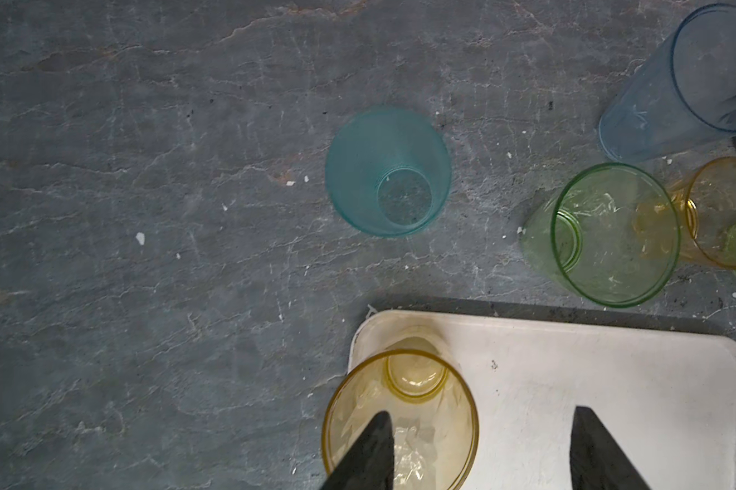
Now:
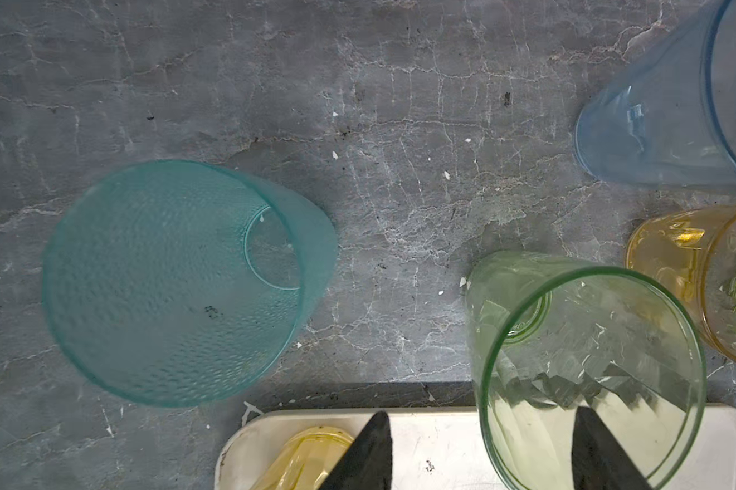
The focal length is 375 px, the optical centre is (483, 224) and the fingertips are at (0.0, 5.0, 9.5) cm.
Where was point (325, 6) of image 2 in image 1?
[433, 46]
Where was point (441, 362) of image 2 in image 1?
[503, 288]
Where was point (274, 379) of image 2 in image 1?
[389, 290]
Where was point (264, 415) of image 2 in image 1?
[381, 313]
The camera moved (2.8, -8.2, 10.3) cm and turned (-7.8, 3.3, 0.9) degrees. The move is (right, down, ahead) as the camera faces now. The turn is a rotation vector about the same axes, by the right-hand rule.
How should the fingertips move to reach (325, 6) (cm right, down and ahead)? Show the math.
Same point in image 1: (433, 46)
Lens distortion: small
With the camera's turn undone = (433, 46) rotated by (7.8, -3.3, -0.9) degrees = (402, -23)
Shift in x = 402 - 325 = 77 px
Pixels from centre = 402 - 483 = -81 px
Depth = (focal length * move right - pixels from centre * move ahead) / shift = (375 * 2.8 - (-81) * 10.3) / 77 = (1050 - (-834.3)) / 77 = 1884.3 / 77 = 24.5 cm
Right of the camera ~ -10.3 cm
Down from the camera ~ -13.4 cm
From the fingertips = (right, down, depth) - fingertips = (-10.3, -13.4, 24.5) - (0.0, 5.0, 9.5) = (-10.3, -18.4, 15.0) cm
Between the fingers? no
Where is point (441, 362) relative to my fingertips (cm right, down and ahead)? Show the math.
Same point in image 1: (503, 288)
Lens distortion: small
With the camera's turn undone = (503, 288) rotated by (7.8, -3.3, -0.9) degrees = (482, 236)
Shift in y = 236 - 362 = -126 px
Pixels from centre = 236 - 224 = 12 px
Depth = (focal length * move down - pixels from centre * move ahead) / shift = (375 * (-8.2) - 12 * 10.3) / (-126) = (-3075 - 123.6) / (-126) = -3198.6 / (-126) = 25.4 cm
Right of the camera ~ -2.8 cm
Down from the camera ~ 8.7 cm
From the fingertips = (right, down, depth) - fingertips = (-2.8, 8.7, 25.4) - (0.0, 5.0, 9.5) = (-2.8, 3.7, 15.9) cm
Between the fingers? no
